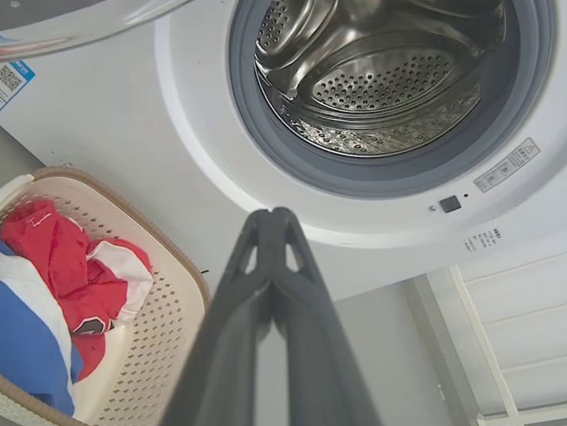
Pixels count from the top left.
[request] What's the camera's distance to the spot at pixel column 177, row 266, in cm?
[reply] It's about 55.5 cm away.
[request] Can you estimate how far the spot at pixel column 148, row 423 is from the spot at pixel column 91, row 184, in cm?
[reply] ~28.0 cm
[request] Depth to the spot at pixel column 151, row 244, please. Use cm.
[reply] Roughly 53.8 cm.
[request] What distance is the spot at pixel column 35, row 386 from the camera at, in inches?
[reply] Somewhere near 14.3 in.
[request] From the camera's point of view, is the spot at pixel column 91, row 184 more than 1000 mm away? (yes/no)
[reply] No
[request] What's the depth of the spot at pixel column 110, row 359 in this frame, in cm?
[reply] Roughly 56.3 cm.
